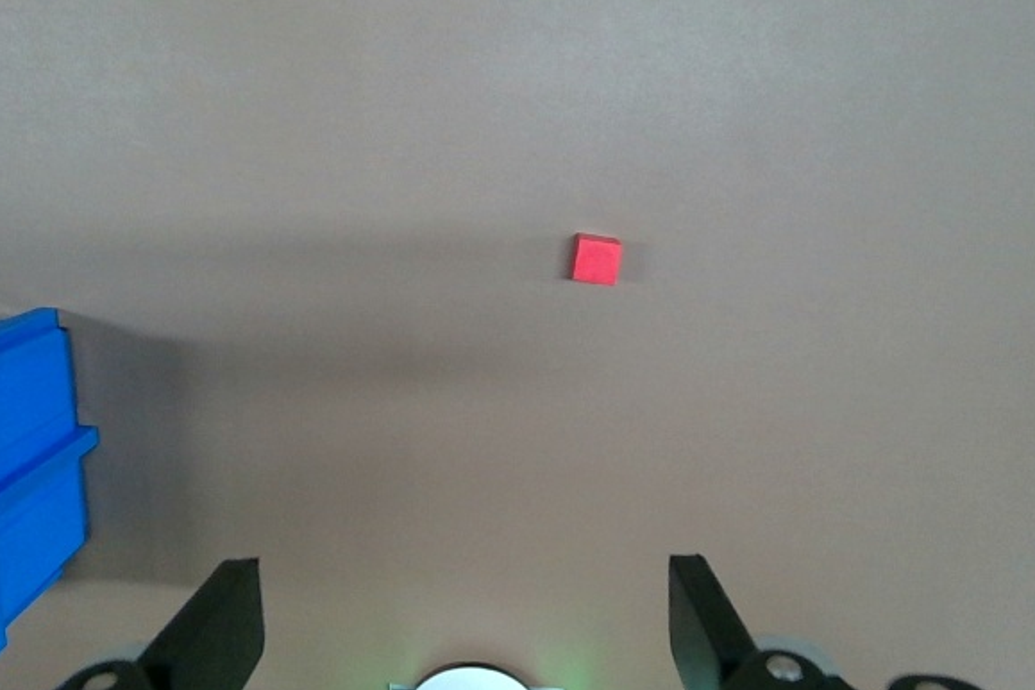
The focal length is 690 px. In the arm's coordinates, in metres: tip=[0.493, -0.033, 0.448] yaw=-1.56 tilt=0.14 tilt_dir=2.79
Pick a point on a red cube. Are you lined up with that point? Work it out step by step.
Red cube: pixel (597, 260)
Where the gripper would land: (521, 255)
Offset right in the picture ~ 0.065 m
Offset up in the picture ~ 0.001 m
Picture right, in the arm's axes = (cos(yaw), sin(yaw)) = (cos(-1.56), sin(-1.56)) = (0.011, -1.000)
Picture up, in the arm's axes = (-sin(yaw), cos(yaw)) = (1.000, 0.011)
Move = offset right * picture right + offset up * picture up = 0.065 * (0.011, -1.000) + 0.001 * (1.000, 0.011) = (0.002, -0.065) m
Goal = tip + move = (0.493, -0.033) + (0.002, -0.065) = (0.495, -0.098) m
Distance to move = sqrt(0.002**2 + (-0.065)**2) = 0.065 m
Lined up (within 0.02 m)? 0.065 >= 0.02, so no
